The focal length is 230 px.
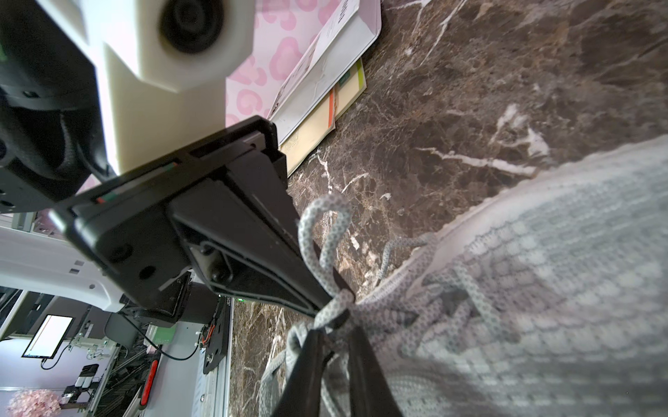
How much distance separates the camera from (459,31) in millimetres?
221

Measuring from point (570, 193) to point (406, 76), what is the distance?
0.689ft

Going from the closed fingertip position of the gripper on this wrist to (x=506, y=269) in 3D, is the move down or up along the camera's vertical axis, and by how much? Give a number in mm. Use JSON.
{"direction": "up", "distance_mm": 27}

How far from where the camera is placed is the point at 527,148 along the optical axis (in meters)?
0.141

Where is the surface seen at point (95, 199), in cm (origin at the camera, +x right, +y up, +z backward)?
(-8.3, 0.3, -8.3)

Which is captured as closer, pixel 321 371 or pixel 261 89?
pixel 321 371

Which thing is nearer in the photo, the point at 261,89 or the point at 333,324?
the point at 333,324

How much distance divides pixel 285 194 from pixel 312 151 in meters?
0.292

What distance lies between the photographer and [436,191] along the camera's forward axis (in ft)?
0.586

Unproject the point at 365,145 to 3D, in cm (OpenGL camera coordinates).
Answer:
(4.0, 6.9, -27.3)

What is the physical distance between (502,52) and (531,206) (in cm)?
13.9

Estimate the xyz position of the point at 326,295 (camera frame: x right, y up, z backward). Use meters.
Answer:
(-0.002, -0.032, -0.094)

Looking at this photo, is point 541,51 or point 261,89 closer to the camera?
point 541,51

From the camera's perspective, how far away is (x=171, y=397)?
0.498 metres

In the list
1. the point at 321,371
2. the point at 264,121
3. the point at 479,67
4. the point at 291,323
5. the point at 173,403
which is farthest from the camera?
the point at 173,403

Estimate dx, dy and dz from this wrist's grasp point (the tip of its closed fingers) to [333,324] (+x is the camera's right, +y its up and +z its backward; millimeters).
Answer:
(0, 8, 3)

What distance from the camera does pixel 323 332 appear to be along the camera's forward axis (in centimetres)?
8.9

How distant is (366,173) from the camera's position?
0.253 meters

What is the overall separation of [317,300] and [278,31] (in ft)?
1.924

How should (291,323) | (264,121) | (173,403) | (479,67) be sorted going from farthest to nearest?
(173,403), (291,323), (479,67), (264,121)

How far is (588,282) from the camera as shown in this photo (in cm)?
8.4

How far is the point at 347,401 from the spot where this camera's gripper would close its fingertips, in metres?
0.026

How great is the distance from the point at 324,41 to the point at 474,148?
31.3 centimetres

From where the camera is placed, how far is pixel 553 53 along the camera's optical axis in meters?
0.148

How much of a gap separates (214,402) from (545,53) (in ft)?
1.664

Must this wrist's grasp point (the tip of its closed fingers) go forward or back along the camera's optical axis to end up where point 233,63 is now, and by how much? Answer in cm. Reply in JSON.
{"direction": "back", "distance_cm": 2.2}

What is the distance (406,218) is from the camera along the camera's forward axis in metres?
0.191
